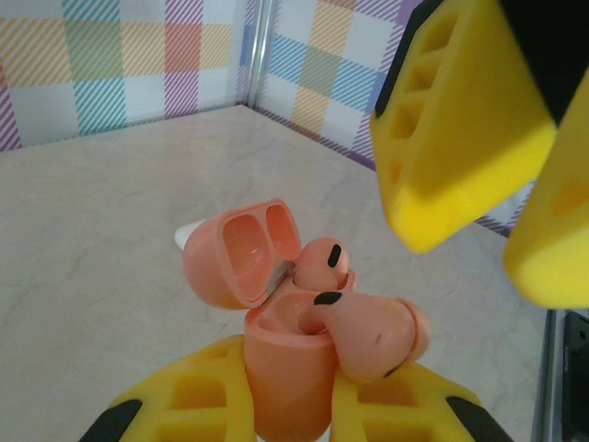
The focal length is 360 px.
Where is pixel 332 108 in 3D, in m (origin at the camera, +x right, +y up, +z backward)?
(0.098, 0.257, -0.815)

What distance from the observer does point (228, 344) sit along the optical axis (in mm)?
79

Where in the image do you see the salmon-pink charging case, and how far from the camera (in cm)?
(285,378), 6.7 cm

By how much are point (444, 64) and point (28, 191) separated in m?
0.516

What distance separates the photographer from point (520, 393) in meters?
0.363

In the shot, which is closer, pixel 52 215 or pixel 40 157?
pixel 52 215

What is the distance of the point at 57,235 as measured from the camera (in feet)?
1.313

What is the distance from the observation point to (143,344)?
31.8 centimetres

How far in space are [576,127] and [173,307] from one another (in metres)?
0.357

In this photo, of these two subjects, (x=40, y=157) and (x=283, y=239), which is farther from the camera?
(x=40, y=157)

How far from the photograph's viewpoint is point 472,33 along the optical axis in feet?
0.262

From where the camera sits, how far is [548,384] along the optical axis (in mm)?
378

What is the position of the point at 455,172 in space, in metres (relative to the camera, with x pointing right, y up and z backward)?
(0.039, 0.012, -0.086)

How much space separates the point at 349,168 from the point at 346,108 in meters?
0.171

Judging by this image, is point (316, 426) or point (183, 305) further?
point (183, 305)

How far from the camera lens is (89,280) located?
361mm

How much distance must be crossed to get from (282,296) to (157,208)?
0.431 metres

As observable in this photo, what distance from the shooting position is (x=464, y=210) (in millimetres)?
89
